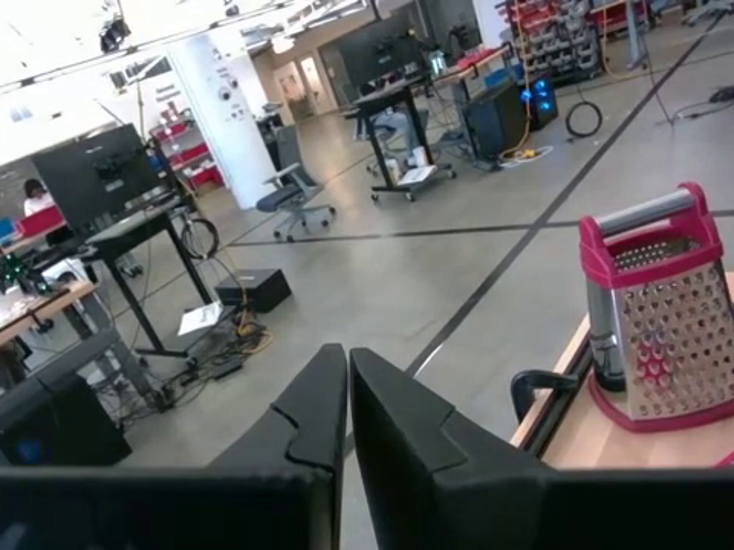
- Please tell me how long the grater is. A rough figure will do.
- Best guess, 10 in.
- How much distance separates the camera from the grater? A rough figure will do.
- Roughly 20 in.
